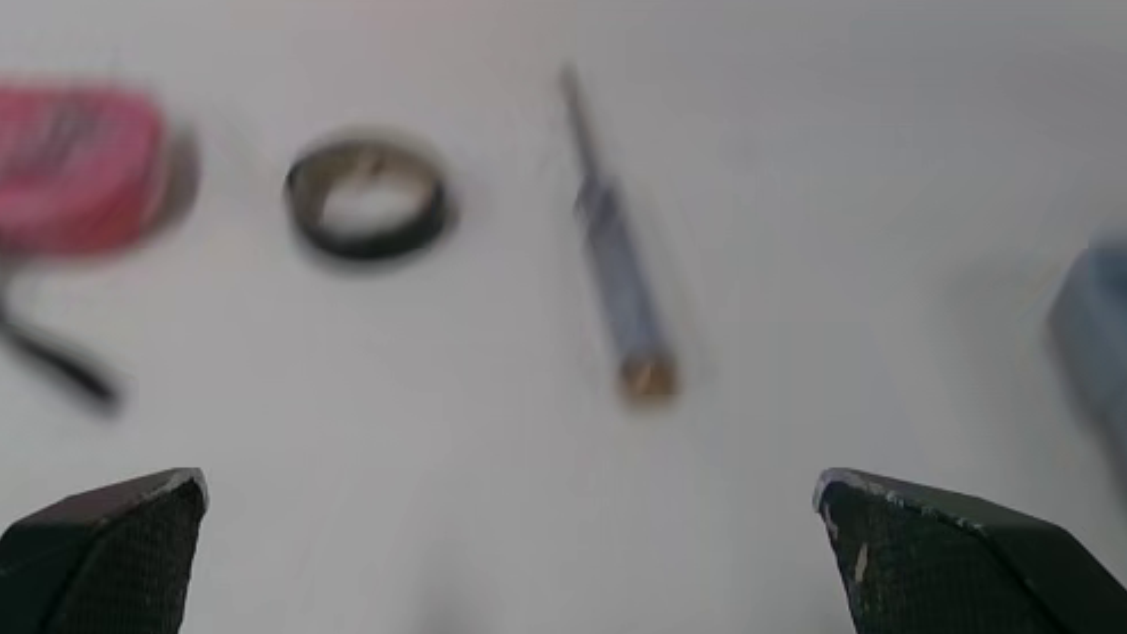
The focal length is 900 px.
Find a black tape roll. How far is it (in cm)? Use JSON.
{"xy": [347, 158], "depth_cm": 25.4}
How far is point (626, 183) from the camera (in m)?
0.259
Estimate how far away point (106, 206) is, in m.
0.224
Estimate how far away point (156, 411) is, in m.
0.207
